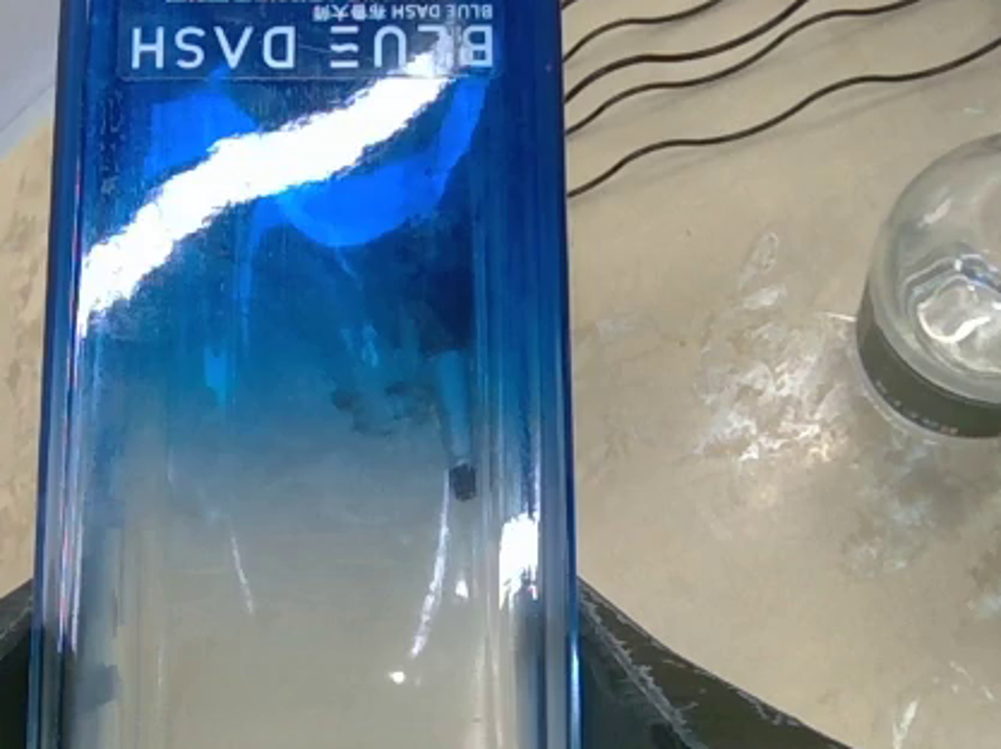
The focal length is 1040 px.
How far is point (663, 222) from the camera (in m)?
0.53
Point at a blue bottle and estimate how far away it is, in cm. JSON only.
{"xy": [301, 697], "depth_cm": 11.0}
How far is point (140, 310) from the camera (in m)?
0.11
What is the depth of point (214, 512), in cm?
11.2
